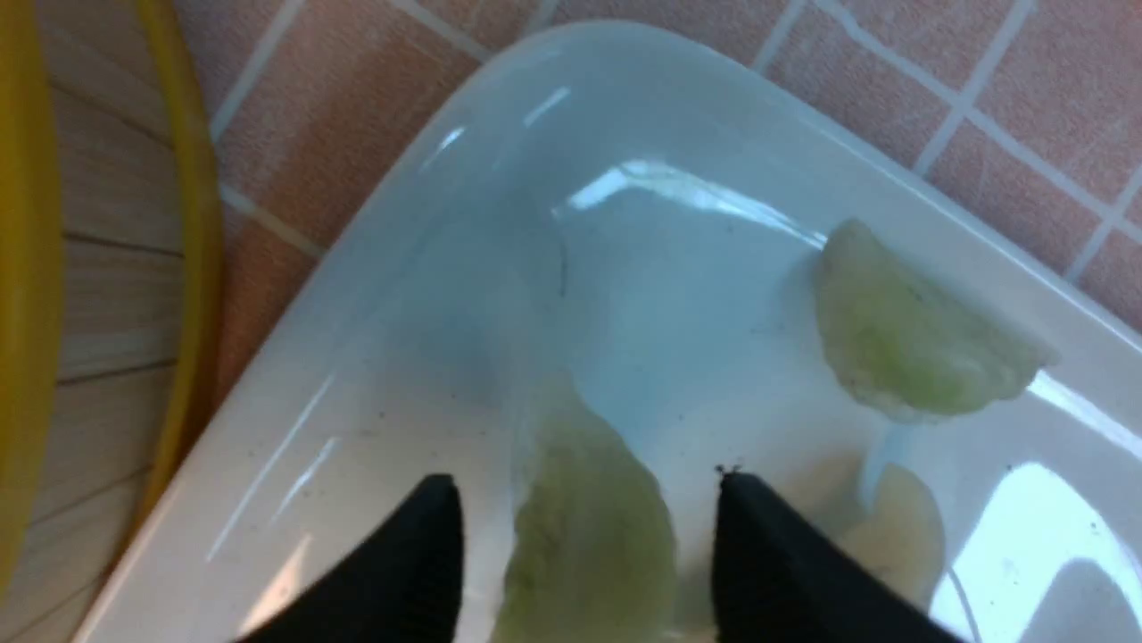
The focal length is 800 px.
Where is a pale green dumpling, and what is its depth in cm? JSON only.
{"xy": [589, 483], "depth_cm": 14.1}
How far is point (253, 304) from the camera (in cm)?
14.6
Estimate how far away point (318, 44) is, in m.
0.15
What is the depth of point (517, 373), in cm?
14.6
